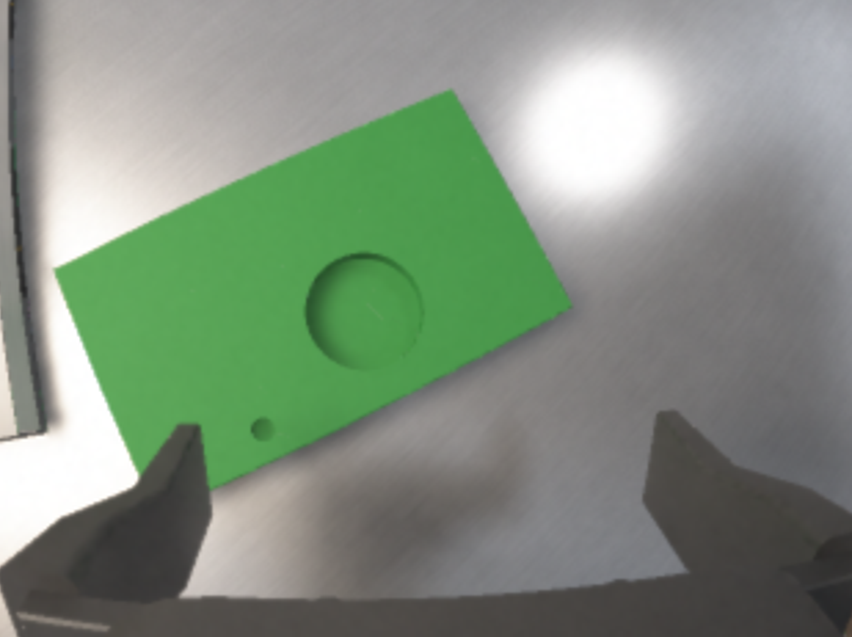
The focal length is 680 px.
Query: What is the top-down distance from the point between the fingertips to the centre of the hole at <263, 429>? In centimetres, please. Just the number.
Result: 3.8
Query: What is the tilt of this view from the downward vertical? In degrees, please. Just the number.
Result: 12
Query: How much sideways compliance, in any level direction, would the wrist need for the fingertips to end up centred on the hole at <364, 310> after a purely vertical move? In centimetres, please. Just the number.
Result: 4.1
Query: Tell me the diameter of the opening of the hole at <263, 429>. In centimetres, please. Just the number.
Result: 0.6
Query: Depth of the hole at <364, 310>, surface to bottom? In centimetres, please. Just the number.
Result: 0.7
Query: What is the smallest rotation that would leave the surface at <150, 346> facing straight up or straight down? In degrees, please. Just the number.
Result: 0
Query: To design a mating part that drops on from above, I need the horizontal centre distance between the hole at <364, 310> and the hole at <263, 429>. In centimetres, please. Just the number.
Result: 4.1
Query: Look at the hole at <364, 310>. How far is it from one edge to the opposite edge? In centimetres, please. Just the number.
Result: 3.1
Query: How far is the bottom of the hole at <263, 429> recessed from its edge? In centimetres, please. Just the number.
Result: 0.3
